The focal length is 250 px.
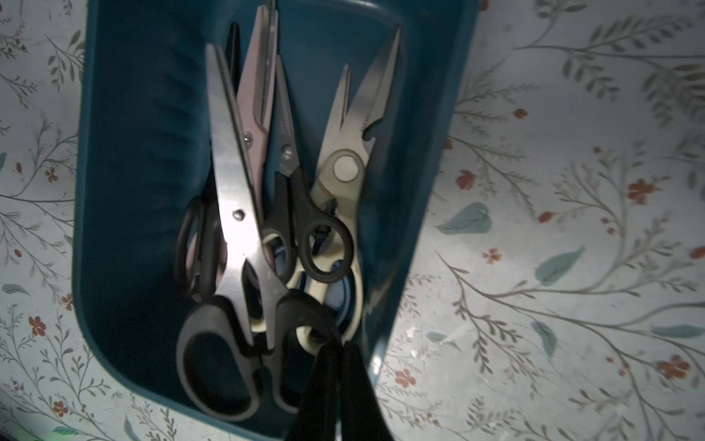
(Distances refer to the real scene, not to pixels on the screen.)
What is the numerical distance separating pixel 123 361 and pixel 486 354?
0.222 m

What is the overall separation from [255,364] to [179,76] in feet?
0.535

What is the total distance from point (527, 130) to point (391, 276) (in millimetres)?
119

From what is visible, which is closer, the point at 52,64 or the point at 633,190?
the point at 633,190

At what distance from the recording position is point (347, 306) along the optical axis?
16.3 centimetres

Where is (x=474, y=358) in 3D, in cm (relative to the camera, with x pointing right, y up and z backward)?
(9.0, -9.0, -16.7)

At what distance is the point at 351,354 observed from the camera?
0.087 meters

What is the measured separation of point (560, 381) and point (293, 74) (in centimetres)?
25.4

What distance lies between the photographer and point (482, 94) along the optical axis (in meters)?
0.147

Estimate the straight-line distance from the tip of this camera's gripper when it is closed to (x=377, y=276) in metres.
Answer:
0.060

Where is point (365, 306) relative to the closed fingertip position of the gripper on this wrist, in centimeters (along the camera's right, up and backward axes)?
(1.4, -0.2, -5.8)

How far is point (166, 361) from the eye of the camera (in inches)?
5.94

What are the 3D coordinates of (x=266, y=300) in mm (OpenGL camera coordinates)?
(-33, -35, -109)

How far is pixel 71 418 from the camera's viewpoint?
0.759 feet

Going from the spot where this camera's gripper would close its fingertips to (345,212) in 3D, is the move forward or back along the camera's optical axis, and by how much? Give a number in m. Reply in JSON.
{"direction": "forward", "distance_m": 0.054}

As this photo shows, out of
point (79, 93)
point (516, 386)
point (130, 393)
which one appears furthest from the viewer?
point (130, 393)

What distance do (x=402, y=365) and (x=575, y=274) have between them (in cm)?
12.2

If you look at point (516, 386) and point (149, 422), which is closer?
point (516, 386)

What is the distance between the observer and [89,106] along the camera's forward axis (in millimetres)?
115

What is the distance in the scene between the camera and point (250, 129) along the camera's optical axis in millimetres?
160

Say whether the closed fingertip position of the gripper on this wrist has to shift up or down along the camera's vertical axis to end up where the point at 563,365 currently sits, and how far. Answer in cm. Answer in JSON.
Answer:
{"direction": "down", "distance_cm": 3.9}

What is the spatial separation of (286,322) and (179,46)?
0.163 m

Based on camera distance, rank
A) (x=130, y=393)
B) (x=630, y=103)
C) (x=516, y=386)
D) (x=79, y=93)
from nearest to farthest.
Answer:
1. (x=630, y=103)
2. (x=516, y=386)
3. (x=79, y=93)
4. (x=130, y=393)

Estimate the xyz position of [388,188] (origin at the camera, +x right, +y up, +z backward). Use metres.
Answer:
(0.029, 0.016, -0.156)

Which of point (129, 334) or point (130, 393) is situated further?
point (130, 393)

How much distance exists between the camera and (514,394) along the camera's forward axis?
0.544 ft

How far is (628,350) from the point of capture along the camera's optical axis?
0.498 ft
